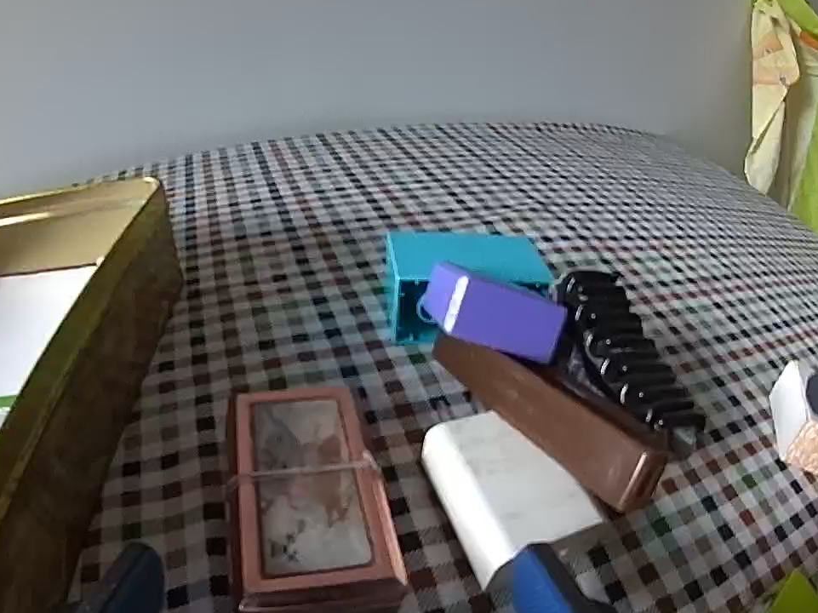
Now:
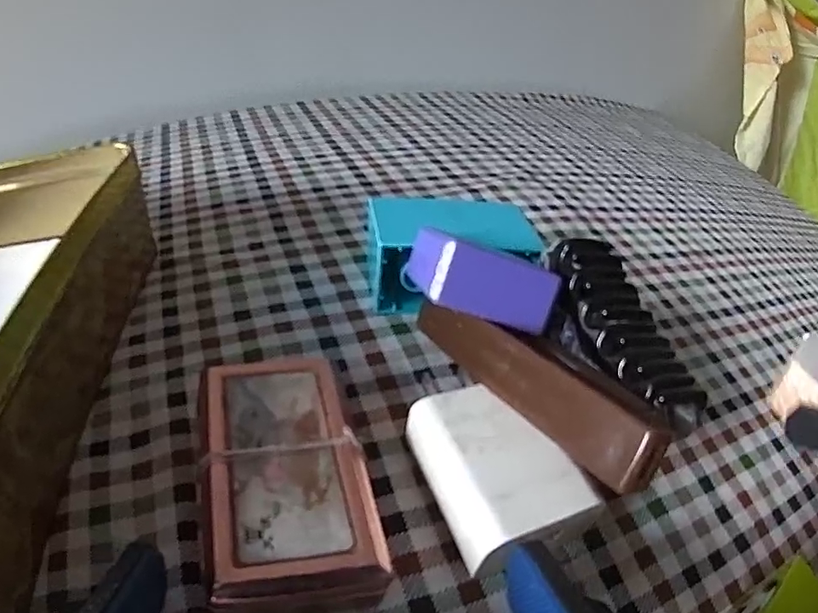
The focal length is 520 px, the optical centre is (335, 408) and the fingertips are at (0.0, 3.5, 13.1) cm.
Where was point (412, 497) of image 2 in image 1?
[427, 517]
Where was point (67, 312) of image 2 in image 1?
[101, 339]
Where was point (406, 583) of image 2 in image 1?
[421, 596]
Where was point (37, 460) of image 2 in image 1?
[73, 478]
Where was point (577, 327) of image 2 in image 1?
[583, 355]
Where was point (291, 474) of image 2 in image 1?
[314, 493]
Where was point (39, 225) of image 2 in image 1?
[70, 253]
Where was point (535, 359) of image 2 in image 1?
[542, 387]
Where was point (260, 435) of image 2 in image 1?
[284, 458]
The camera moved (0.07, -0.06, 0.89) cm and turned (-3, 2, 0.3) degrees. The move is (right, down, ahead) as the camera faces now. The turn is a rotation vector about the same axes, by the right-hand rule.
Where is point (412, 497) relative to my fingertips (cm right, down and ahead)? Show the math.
In image 1: (427, 517)
Lens distortion: small
Corrected for the turn = (427, 517) rotated by (3, -2, -0.3) degrees = (408, 488)
Parallax in y = 488 - 497 = -9 px, too small to triangulate
Estimated depth ≈ 12.8 cm
Right of the camera = (x - centre x) · depth / focal length = (412 - 335) · 12.8 / 520 = 1.9 cm
Down from the camera = (y - centre y) · depth / focal length = (497 - 408) · 12.8 / 520 = 2.2 cm
From the fingertips = (right, down, depth) - fingertips = (1.9, 2.2, 12.8) - (0.0, 3.5, 13.1) = (1.9, -1.3, -0.3) cm
Between the fingers? maybe
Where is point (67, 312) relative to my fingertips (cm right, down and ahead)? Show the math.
In image 1: (101, 339)
Lens distortion: too large to triangulate
Estimated depth ≈ 13.0 cm
Right of the camera ≈ -7.5 cm
Down from the camera ≈ -2.7 cm
From the fingertips = (right, down, depth) - fingertips = (-7.5, -2.7, 13.0) - (0.0, 3.5, 13.1) = (-7.5, -6.2, -0.1) cm
Between the fingers? no
